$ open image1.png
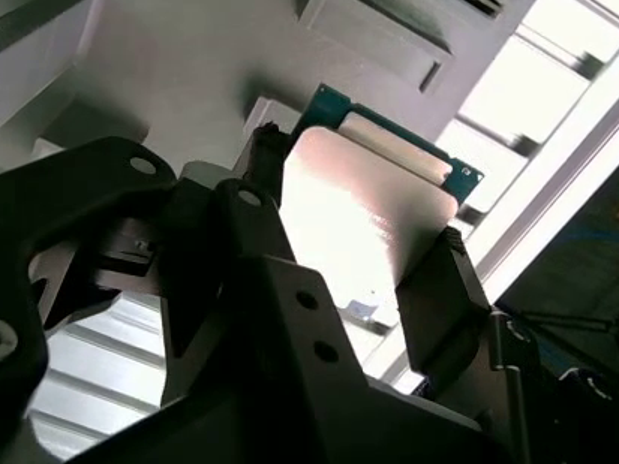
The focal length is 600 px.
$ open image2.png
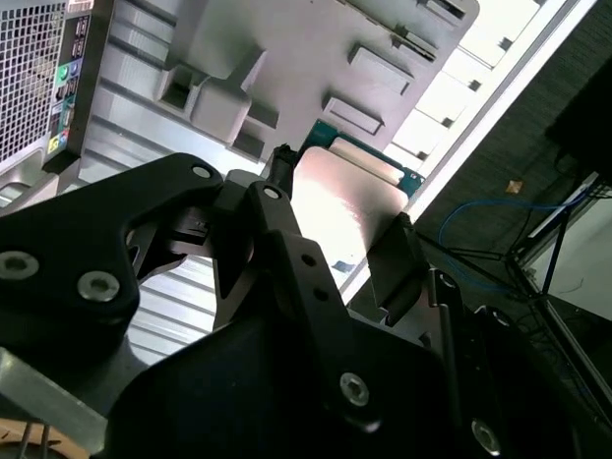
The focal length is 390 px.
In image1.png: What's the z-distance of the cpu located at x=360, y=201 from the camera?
15 centimeters
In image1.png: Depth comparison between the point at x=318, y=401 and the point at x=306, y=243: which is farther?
The point at x=306, y=243
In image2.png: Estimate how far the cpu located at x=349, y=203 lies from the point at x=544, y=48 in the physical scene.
30 centimeters
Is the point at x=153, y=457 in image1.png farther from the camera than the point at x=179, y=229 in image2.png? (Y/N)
N
